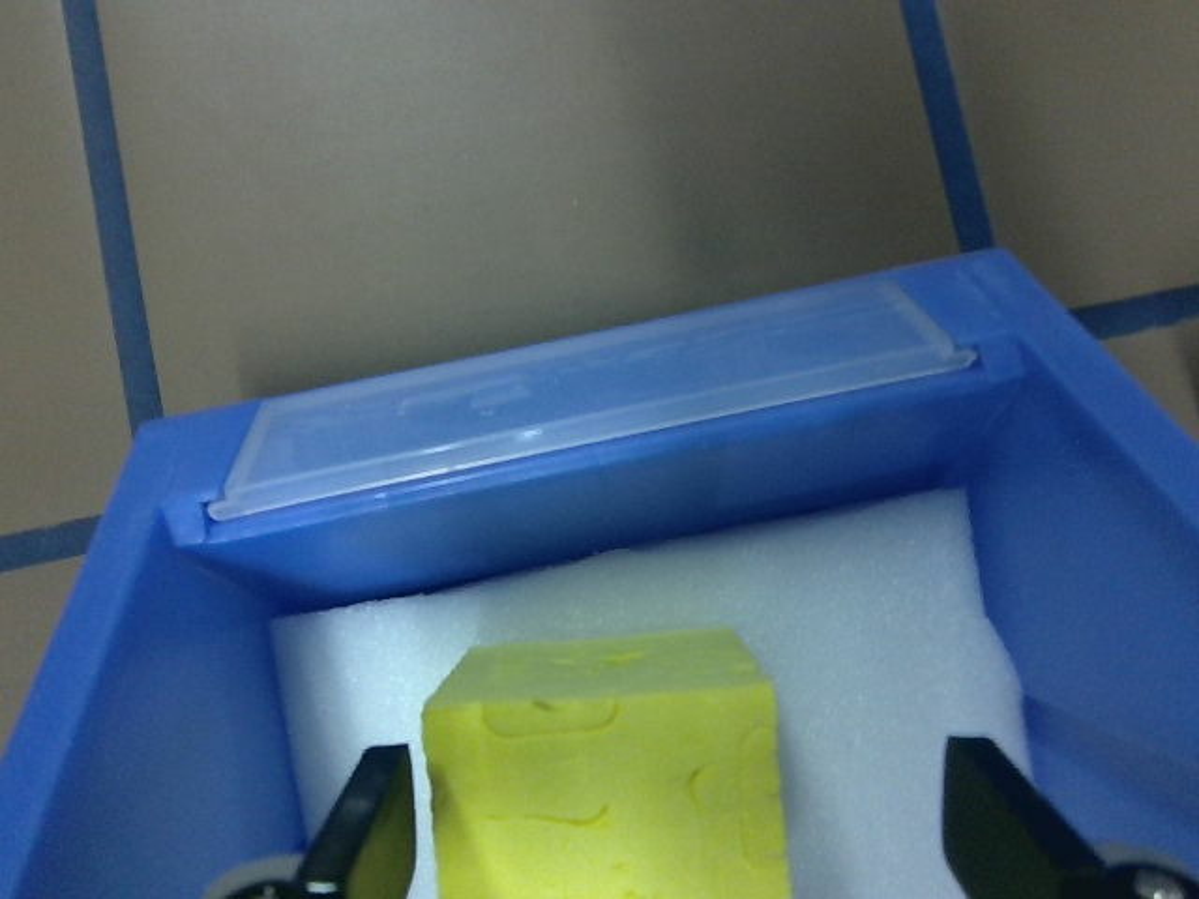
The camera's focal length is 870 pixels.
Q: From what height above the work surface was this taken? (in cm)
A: 24.2
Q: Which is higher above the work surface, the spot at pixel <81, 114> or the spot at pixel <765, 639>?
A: spot at pixel <765, 639>
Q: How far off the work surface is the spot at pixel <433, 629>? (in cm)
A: 3.3
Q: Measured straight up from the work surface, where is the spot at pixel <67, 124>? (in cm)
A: 0.0
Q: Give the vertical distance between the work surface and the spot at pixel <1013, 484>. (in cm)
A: 5.3
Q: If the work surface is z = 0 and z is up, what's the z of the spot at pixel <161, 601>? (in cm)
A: 7.6
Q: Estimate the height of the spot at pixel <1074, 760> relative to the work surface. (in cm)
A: 4.9
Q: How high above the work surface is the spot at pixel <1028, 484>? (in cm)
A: 5.9
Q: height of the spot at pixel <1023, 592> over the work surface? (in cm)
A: 4.5
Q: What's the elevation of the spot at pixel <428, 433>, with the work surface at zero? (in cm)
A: 6.1
